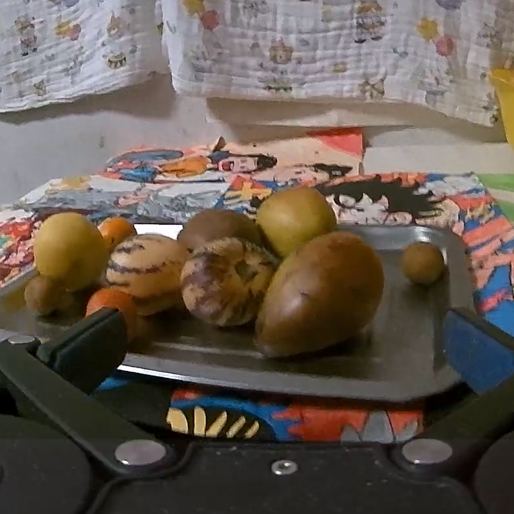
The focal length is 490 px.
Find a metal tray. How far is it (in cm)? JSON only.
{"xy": [394, 361], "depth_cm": 22.0}
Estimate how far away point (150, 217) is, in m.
0.465
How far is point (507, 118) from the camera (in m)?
0.501
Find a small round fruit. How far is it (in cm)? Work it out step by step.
Position in the image: (422, 263)
Endpoints: (423, 242), (423, 285)
Apparent size = 285 - 242 = 43 px
Actual size ~ 2.7 cm
Depth = focal length * actual size / apparent size = 490 * 2.7 / 43 = 30.8 cm
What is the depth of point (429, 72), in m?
0.587
